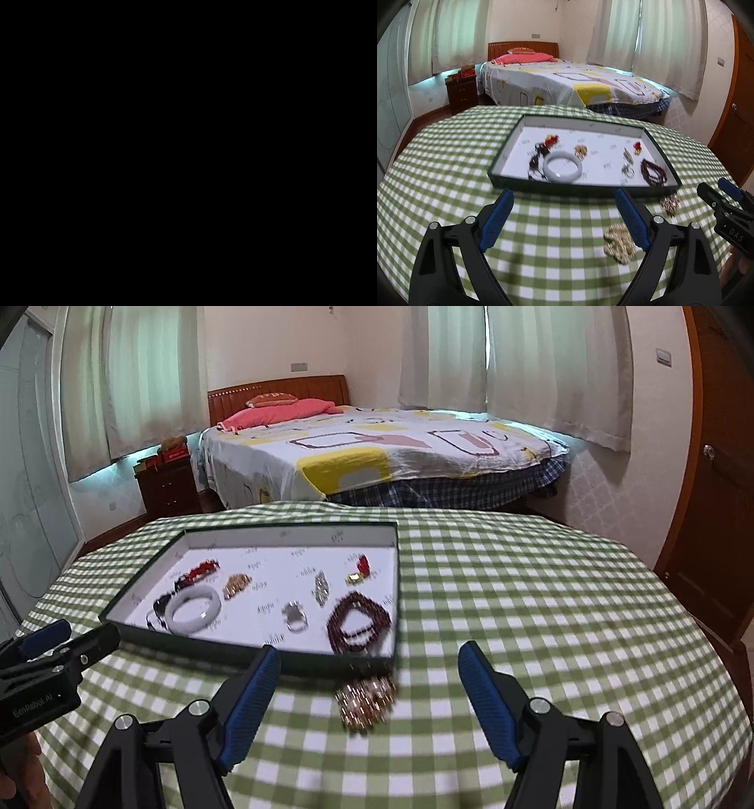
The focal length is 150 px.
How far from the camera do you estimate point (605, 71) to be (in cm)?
131.3

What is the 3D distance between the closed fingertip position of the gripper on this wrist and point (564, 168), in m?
0.127

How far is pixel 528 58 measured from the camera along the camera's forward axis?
1700 millimetres

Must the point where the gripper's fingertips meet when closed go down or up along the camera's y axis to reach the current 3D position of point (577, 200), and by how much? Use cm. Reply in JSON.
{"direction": "down", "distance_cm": 3.8}

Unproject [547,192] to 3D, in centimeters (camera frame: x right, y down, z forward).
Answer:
(-2.5, 5.9, 20.4)

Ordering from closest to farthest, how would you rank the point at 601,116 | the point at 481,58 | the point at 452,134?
the point at 452,134 → the point at 601,116 → the point at 481,58

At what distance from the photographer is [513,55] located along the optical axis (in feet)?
5.373

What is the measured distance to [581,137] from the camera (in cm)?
34.7

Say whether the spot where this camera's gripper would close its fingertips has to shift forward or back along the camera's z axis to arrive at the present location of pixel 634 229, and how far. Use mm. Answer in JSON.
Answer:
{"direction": "back", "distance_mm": 60}

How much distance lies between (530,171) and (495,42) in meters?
2.528

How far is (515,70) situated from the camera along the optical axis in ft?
2.829

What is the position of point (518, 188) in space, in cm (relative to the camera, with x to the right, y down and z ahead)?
(-6.8, 5.4, 20.2)

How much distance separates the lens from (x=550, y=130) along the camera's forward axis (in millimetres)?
356

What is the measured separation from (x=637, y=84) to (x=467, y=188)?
139.0 centimetres

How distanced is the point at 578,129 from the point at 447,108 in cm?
238.3

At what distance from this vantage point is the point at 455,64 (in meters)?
1.361

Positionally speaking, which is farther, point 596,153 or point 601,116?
point 601,116

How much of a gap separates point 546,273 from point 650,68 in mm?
1878

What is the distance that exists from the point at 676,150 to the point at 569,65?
1599mm

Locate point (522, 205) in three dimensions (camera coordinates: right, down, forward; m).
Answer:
(-0.062, 0.077, 0.192)

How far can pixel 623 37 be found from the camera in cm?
130.0

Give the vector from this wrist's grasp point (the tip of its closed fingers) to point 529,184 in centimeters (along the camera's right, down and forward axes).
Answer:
(-5.0, 1.1, 6.3)

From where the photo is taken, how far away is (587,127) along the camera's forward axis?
36.4 cm

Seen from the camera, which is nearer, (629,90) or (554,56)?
(629,90)

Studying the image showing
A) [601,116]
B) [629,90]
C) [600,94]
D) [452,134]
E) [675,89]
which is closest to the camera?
[452,134]

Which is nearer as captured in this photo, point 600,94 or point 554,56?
point 600,94

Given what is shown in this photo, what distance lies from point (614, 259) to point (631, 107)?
892 millimetres
